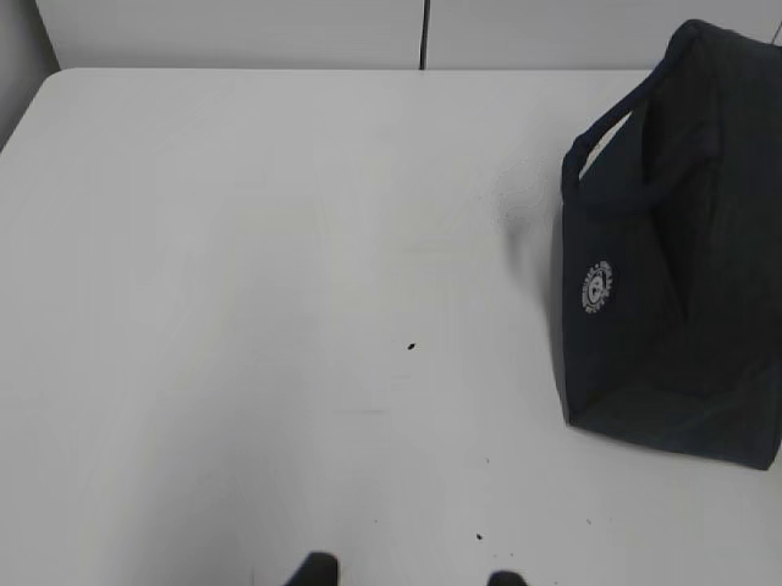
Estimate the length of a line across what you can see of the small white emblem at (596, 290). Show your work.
True size ~ 3.1 cm
Endpoints: (596, 264), (596, 311)
Apparent size = 311 - 264 = 47 px
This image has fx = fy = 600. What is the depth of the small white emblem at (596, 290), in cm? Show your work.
Distance from the camera = focal length * true size / apparent size = 600 * 3.1 / 47 = 39.6 cm
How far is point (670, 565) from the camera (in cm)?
33.1
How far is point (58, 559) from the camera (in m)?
0.322
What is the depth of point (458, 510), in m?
0.346
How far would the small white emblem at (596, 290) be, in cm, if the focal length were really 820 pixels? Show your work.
Distance from the camera = focal length * true size / apparent size = 820 * 3.1 / 47 = 54.1 cm
